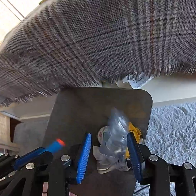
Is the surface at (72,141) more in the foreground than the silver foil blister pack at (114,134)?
no
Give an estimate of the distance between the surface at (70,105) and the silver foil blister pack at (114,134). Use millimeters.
115 mm
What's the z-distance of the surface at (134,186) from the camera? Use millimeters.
121 mm
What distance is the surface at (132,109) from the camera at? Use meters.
0.170 m
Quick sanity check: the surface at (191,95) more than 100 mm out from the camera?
yes
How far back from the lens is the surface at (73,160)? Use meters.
0.076 m
